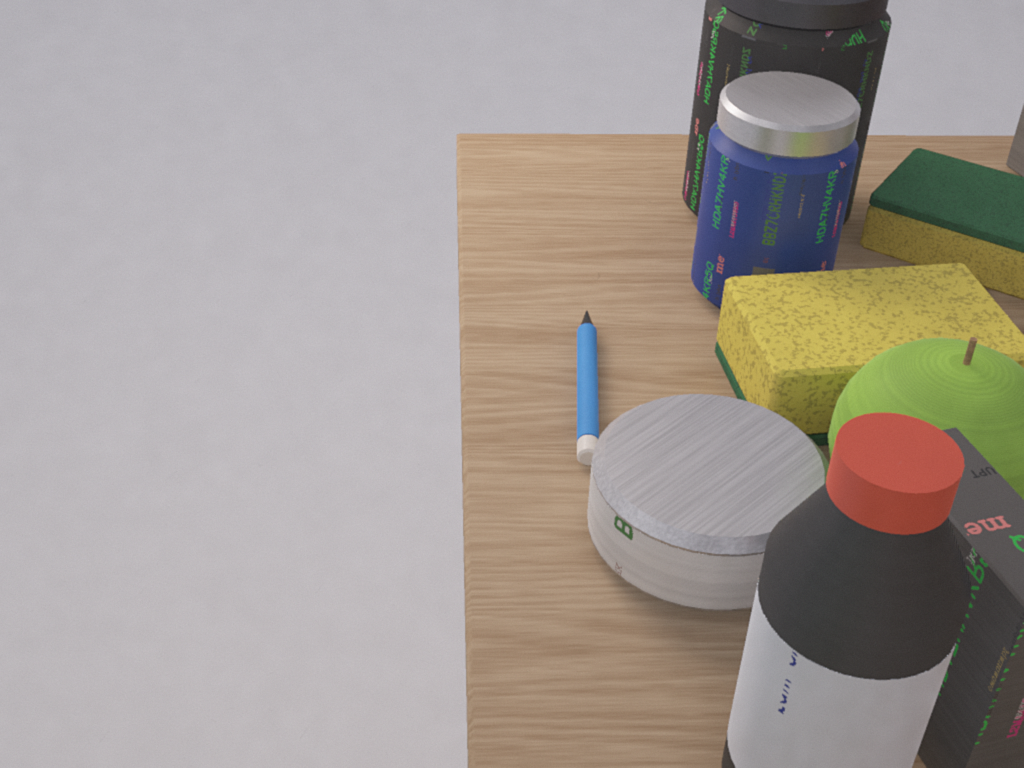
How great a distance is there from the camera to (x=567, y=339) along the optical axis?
0.556m

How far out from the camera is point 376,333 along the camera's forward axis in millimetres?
2023

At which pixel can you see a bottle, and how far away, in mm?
[855, 607], 300 mm

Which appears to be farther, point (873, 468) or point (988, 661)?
point (988, 661)

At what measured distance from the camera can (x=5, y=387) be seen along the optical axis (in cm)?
188.3

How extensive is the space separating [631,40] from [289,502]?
1795 mm

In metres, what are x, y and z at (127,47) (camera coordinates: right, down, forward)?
(-0.909, -0.795, 2.940)

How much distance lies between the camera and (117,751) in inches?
53.87

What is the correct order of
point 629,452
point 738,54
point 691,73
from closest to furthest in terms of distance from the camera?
point 629,452, point 738,54, point 691,73

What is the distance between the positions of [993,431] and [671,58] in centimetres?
269.5

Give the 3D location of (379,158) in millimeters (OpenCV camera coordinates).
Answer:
(-268, -457, 2518)

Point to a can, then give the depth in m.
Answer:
[697,496], 0.422 m

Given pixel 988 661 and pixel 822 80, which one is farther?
pixel 822 80

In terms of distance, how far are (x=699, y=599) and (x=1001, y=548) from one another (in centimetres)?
11.2

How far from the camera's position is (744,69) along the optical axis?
575 millimetres

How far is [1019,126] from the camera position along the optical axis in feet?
2.254

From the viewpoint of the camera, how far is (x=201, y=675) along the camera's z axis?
4.774 ft

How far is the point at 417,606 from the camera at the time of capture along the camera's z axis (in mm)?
1550

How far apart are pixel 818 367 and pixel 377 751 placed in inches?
40.39
